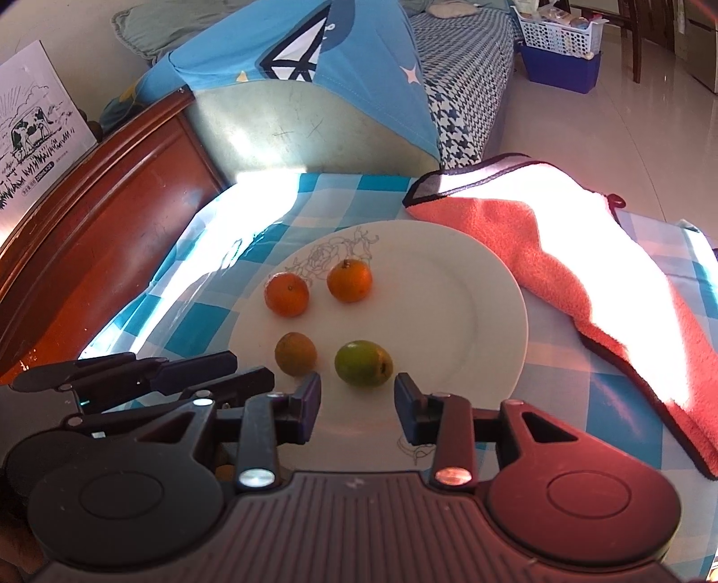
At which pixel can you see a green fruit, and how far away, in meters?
(364, 362), 0.159 meters

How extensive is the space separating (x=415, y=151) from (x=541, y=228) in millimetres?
167

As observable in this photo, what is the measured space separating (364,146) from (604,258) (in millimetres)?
261

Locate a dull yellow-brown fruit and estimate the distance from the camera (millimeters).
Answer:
[295,353], 200 millimeters

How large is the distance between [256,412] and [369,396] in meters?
0.115

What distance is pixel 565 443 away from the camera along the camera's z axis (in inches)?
2.39

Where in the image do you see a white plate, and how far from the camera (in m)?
(449, 278), 0.224 m

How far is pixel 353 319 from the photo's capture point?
0.230 m

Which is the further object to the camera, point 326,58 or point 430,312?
point 326,58

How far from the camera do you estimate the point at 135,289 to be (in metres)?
0.357

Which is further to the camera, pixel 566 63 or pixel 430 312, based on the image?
pixel 566 63

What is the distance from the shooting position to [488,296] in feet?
0.655

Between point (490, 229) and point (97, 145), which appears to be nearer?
point (490, 229)

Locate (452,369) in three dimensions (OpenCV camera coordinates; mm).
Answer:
(56, 39, 183)

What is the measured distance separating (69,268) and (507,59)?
1326 mm

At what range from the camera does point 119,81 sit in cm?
45.9

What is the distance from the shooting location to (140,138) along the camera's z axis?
1.004 ft

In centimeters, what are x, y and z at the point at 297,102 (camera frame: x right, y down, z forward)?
(-6.2, -21.6, 31.3)

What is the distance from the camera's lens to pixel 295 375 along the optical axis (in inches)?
8.11

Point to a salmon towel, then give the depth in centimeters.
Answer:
(584,251), 18.5 centimeters

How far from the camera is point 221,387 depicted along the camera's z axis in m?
0.147
